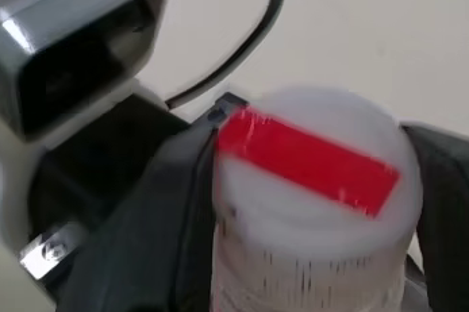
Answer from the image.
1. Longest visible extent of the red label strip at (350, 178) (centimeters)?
2.9 cm.
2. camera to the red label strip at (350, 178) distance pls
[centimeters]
8.4 cm.
